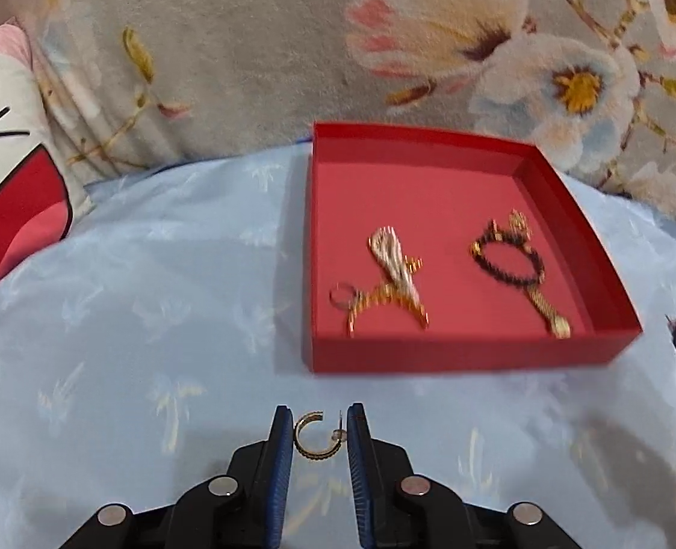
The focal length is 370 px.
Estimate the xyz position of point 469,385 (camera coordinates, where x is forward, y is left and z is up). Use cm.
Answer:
(22.0, -8.5, -6.9)

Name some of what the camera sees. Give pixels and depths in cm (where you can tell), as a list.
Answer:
- red tray [462,350]: 20.1 cm
- grey floral blanket [498,38]: 29.4 cm
- small ring [340,294]
- dark bead bracelet [507,257]
- gold hoop earring [315,444]

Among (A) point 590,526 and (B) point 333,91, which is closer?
(A) point 590,526

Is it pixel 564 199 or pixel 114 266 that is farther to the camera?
pixel 564 199

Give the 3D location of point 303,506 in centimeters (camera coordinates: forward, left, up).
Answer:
(15.6, 1.6, -11.3)

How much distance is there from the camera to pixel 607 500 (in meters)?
0.150

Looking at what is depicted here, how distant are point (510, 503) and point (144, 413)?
0.218 metres

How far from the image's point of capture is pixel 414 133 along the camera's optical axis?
0.352 m

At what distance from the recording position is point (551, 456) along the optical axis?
0.584 feet

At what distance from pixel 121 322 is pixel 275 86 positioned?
0.280m

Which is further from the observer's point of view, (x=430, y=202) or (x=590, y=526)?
(x=430, y=202)

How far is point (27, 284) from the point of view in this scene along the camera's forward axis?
0.257 m

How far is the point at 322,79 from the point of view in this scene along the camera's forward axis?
0.352 meters

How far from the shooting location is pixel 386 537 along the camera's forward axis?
0.197 feet

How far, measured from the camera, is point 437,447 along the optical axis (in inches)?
7.30

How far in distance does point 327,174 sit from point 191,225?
0.141 metres

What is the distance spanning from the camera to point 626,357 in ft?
0.782

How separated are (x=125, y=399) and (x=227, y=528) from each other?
172mm
